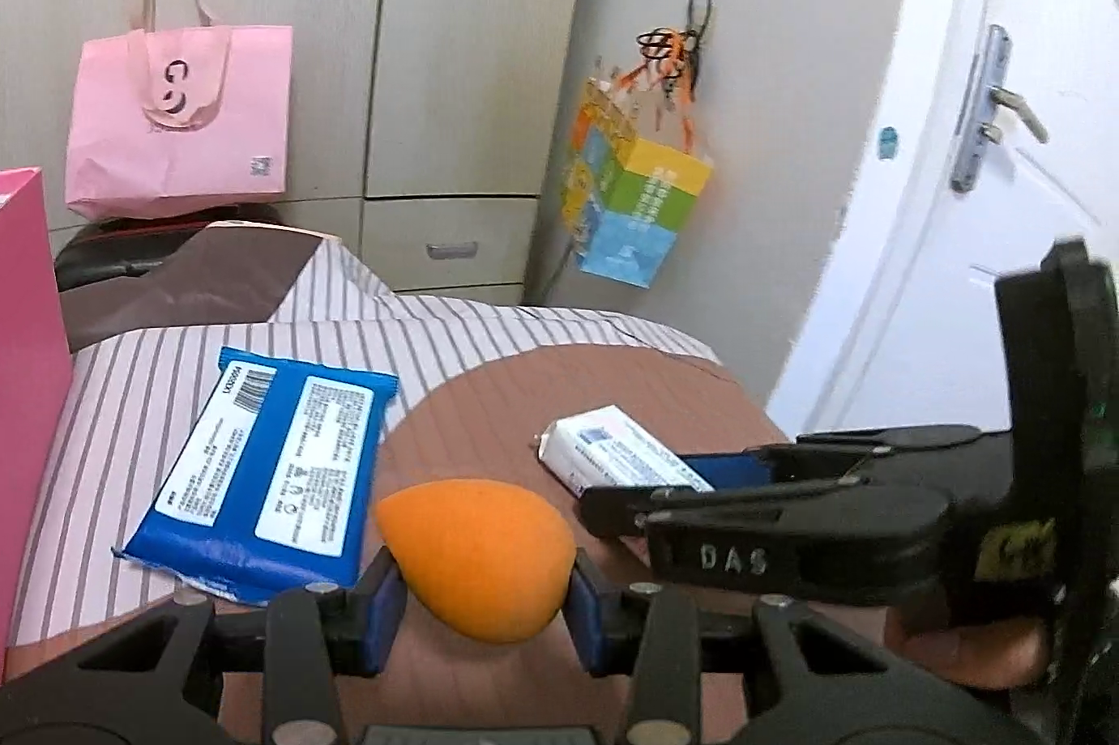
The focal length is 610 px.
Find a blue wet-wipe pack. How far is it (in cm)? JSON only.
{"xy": [261, 507], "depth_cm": 20.2}
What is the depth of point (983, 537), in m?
0.099
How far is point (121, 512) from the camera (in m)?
0.204
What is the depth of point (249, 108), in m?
0.694
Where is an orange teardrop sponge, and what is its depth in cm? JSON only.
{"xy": [481, 551], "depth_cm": 13.5}
